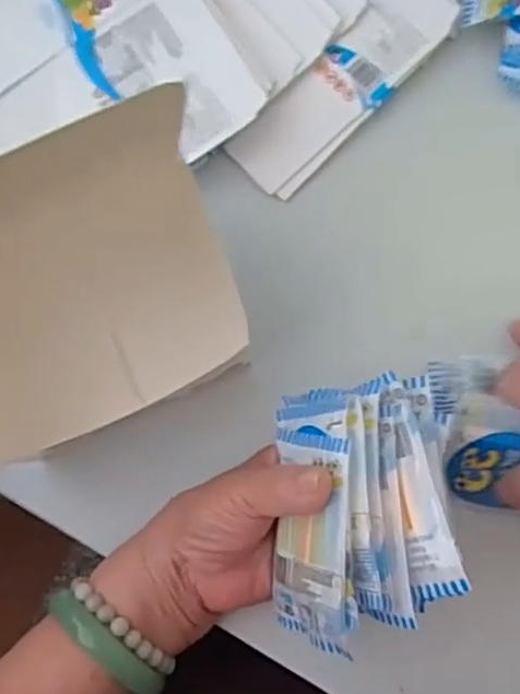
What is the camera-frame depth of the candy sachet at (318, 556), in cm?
33.9
